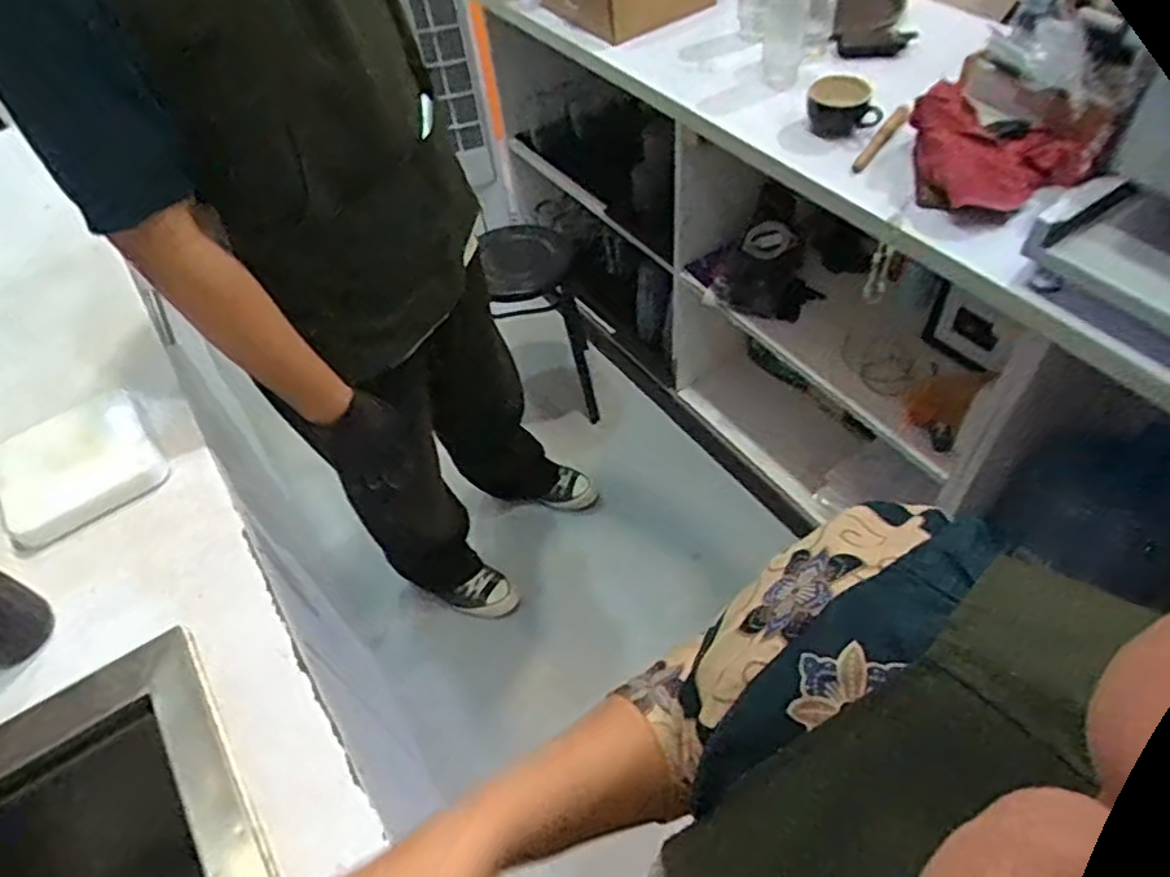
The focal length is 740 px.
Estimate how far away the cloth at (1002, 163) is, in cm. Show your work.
Opposite edges: (913, 154), (1095, 154)
Actual span ≈ 24.3 cm
Apparent span = 1095 - 913 = 182 px
Distance = focal length · actual span / apparent span = 740 · 24.3 / 182 = 98.8 cm
